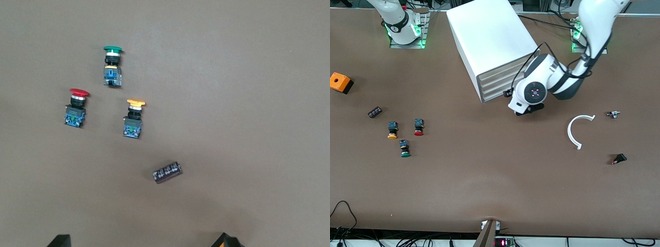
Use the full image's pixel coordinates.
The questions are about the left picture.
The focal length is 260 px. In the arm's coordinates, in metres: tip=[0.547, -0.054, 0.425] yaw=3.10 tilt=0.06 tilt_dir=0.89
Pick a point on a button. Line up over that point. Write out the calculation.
Button: pixel (113, 62)
Where the gripper would land: (167, 144)
Error right in the picture ≈ -0.107 m
Error up in the picture ≈ 0.173 m
Picture right, in the arm's axes = (cos(yaw), sin(yaw)) = (cos(3.10), sin(3.10)) = (-0.999, 0.042)
Picture up, in the arm's axes = (-sin(yaw), cos(yaw)) = (-0.042, -0.999)
Move = error right * picture right + error up * picture up = -0.107 * (-0.999, 0.042) + 0.173 * (-0.042, -0.999) = (0.100, -0.177) m
Goal = tip + move = (0.547, -0.054) + (0.100, -0.177) = (0.647, -0.231) m
Length of the move = sqrt(0.100^2 + (-0.177)^2) = 0.203 m
Already lined up (within 0.02 m)? 0.203 >= 0.02, so no
